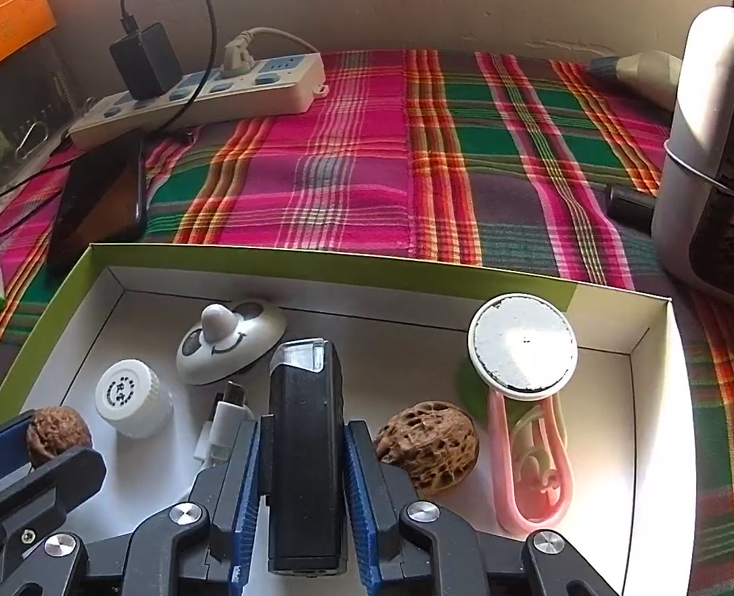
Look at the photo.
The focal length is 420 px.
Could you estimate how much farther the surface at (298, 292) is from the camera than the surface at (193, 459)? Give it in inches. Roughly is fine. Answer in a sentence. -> The distance from the camera to the surface at (298, 292) minus the distance to the surface at (193, 459) comes out to 1 inch.
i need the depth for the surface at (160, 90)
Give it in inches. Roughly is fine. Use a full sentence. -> Along the camera's viewing axis, the surface at (160, 90) is 12 inches out.
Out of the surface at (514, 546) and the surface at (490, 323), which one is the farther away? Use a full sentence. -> From the camera's viewpoint, the farther of the surface at (514, 546) and the surface at (490, 323) is the surface at (490, 323).
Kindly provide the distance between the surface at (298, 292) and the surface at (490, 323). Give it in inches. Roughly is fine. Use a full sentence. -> The real-world distance between the surface at (298, 292) and the surface at (490, 323) is approximately 3 inches.
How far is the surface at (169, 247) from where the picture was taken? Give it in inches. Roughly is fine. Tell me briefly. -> The depth at the surface at (169, 247) is 6 inches.
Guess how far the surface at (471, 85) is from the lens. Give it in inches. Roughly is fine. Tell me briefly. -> The surface at (471, 85) is at a depth of 12 inches.
